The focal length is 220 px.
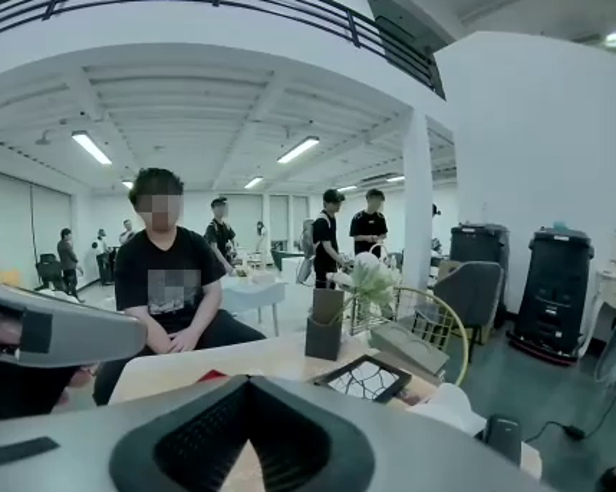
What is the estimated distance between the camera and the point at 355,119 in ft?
10.219

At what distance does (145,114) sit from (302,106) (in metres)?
1.981

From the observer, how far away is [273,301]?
6.957 ft

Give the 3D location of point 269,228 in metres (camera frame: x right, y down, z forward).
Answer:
(-0.939, -0.432, 5.293)

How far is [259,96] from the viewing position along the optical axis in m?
2.264

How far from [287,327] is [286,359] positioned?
2.249 metres

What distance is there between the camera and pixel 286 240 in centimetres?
548.8

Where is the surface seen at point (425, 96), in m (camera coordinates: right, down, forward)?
(1.578, -1.887, 2.487)

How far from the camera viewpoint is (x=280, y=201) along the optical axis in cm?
548.4

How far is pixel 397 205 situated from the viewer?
5228 millimetres

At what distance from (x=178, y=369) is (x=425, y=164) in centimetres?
289.5

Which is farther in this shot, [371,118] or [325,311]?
[371,118]

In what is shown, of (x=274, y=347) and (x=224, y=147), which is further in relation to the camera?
(x=224, y=147)

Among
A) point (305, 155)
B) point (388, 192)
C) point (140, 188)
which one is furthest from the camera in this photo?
point (388, 192)

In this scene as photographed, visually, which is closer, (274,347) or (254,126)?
(274,347)

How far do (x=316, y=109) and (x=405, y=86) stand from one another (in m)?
1.139

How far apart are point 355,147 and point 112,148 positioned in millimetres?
4009

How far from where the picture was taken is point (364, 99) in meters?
2.569

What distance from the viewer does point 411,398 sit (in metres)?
0.318

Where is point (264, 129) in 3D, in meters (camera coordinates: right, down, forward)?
(-0.590, -1.801, 3.115)

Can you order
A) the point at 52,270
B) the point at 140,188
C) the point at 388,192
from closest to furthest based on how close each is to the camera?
the point at 140,188 → the point at 52,270 → the point at 388,192

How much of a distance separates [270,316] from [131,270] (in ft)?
7.812

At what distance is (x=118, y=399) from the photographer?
25.0 centimetres
